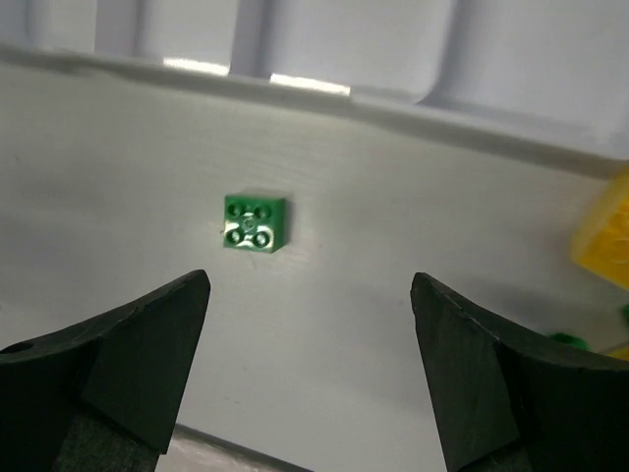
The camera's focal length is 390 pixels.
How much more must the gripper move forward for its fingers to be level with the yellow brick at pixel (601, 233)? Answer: 4.0 cm
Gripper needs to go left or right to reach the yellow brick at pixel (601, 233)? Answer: right
